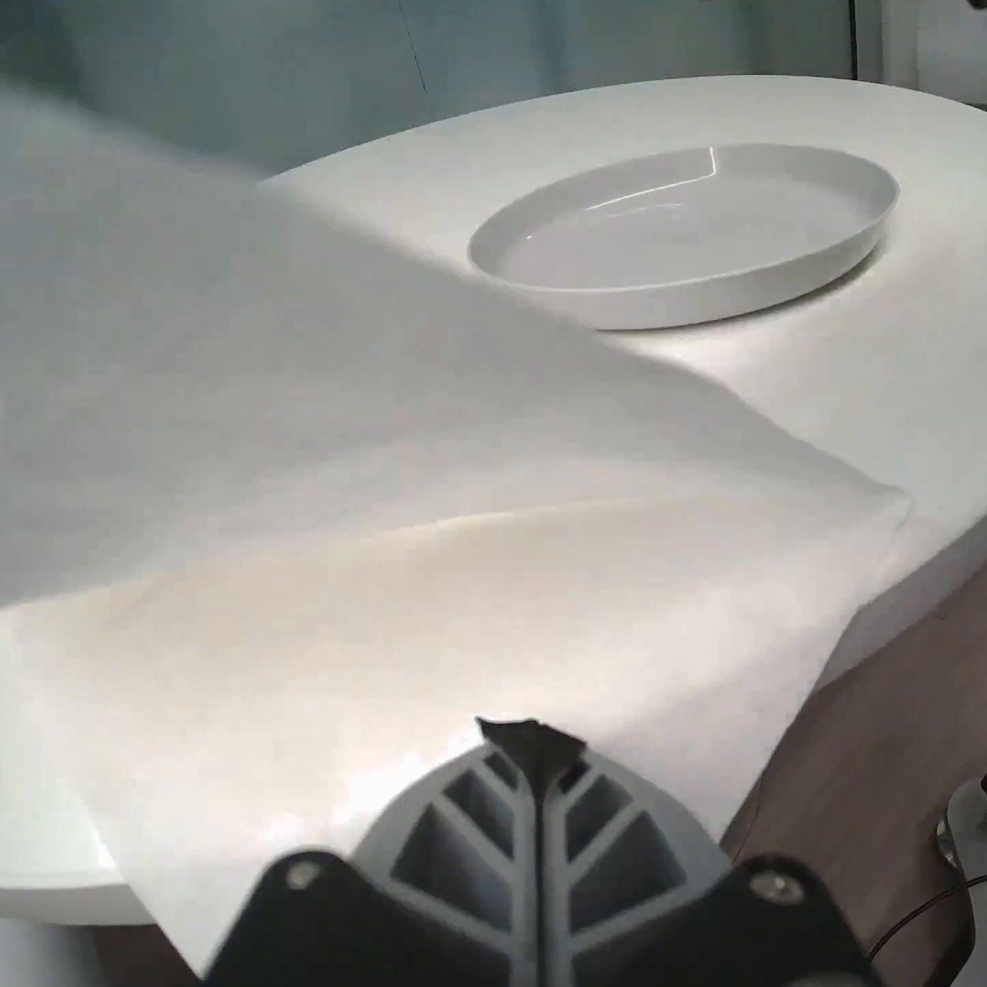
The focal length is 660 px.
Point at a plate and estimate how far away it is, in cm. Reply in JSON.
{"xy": [682, 233], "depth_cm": 29.7}
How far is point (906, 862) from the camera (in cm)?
73.8
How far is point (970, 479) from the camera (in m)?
0.153
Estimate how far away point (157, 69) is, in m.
0.705
